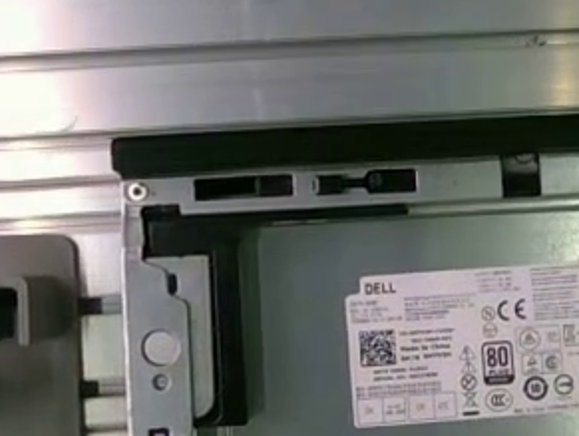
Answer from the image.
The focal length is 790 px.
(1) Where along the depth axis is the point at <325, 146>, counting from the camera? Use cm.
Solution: 21.3 cm
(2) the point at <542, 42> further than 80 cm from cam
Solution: no
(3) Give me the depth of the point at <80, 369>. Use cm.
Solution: 37.2 cm
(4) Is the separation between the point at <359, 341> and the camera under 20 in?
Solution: yes
